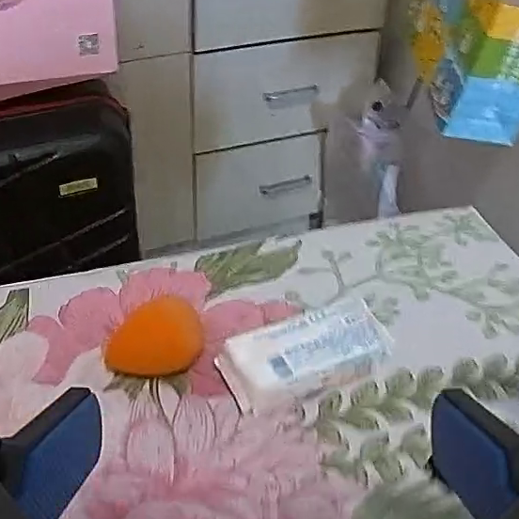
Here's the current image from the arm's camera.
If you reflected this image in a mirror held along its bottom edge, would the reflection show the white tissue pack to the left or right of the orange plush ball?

Right.

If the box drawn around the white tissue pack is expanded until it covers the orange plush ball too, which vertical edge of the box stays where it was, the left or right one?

Right.

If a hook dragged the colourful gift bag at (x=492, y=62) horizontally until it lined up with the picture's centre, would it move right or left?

Left.

